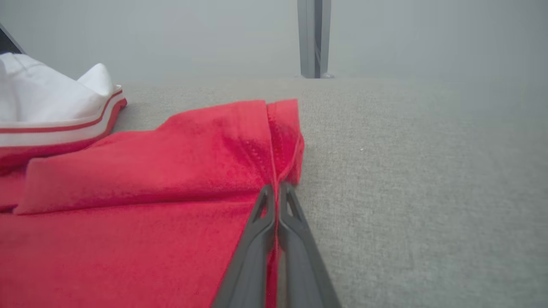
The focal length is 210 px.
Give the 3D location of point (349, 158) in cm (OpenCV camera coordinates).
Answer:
(5.6, -0.9, 15.3)

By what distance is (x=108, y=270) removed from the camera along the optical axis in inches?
4.20

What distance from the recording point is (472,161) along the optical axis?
13.9cm

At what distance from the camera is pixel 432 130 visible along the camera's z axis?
6.48 inches

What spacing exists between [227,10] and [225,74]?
0.153 m

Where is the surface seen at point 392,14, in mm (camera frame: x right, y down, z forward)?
(239, -313, 407)

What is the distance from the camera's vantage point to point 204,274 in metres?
0.101

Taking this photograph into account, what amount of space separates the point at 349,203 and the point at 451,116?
134 millimetres

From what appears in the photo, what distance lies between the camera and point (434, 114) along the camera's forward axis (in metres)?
0.179

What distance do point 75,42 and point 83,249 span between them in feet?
2.779

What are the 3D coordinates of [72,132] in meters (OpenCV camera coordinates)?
(-0.157, -0.031, 0.161)

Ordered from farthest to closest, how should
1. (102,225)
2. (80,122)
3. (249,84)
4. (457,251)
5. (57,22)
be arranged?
1. (57,22)
2. (249,84)
3. (80,122)
4. (102,225)
5. (457,251)

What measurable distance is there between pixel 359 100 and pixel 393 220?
0.134 metres

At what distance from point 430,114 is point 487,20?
1.318 feet

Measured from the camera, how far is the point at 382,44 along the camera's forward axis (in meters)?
0.450

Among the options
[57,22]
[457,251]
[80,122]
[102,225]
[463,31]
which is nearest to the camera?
[457,251]

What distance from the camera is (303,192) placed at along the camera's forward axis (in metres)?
0.137

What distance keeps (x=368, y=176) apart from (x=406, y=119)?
3.13 inches

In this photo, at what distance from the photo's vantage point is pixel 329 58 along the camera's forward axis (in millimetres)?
503

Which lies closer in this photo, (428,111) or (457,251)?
(457,251)

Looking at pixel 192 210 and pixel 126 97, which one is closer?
pixel 192 210

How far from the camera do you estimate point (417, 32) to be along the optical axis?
1.364 ft

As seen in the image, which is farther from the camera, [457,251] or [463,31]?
[463,31]
